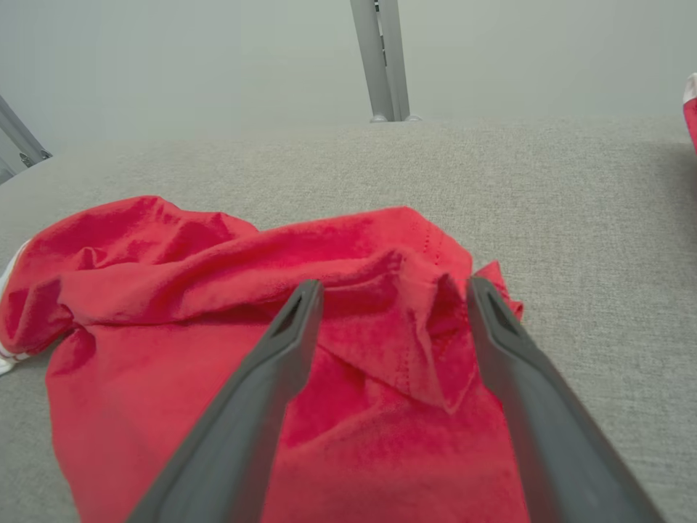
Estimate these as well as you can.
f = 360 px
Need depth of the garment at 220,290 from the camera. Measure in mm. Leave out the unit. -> 165
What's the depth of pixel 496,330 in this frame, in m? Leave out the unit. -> 0.084
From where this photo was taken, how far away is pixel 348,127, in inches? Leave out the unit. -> 16.0
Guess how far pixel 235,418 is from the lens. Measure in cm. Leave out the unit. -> 6.7
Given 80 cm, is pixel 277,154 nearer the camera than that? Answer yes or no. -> yes
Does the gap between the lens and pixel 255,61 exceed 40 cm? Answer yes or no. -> yes
